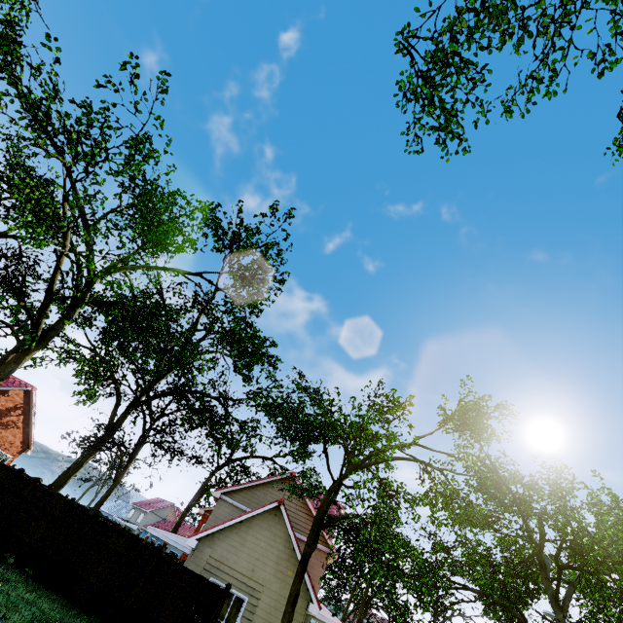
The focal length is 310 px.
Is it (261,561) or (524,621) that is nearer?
(524,621)

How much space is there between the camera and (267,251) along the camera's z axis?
23578 mm

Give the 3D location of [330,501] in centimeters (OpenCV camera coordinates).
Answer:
(80, 805, 1318)

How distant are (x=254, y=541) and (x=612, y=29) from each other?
85.9 feet

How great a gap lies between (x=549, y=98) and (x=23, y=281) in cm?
2253

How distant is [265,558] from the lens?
1548cm

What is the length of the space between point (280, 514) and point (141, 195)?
54.7ft

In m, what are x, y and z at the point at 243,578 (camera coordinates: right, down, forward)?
(-3.23, 12.74, 14.85)

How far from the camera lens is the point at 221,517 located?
20500 millimetres

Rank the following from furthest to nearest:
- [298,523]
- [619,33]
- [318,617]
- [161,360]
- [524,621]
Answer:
[161,360] > [298,523] > [318,617] > [619,33] > [524,621]

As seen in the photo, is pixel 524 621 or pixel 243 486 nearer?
pixel 524 621

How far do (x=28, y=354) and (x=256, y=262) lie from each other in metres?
9.02

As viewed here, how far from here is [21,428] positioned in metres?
24.6

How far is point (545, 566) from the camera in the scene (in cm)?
1170

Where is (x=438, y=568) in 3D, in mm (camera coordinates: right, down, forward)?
(6171, 12461, 15133)

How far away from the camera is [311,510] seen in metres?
21.3

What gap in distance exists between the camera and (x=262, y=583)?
14.8 meters

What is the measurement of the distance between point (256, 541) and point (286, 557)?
1.69 m

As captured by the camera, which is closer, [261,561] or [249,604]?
[249,604]

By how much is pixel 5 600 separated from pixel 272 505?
34.9ft

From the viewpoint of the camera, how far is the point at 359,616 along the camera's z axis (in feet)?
94.0

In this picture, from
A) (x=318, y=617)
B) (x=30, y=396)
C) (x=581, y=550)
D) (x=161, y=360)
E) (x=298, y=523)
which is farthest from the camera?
(x=161, y=360)

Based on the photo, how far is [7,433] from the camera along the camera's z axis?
23562mm
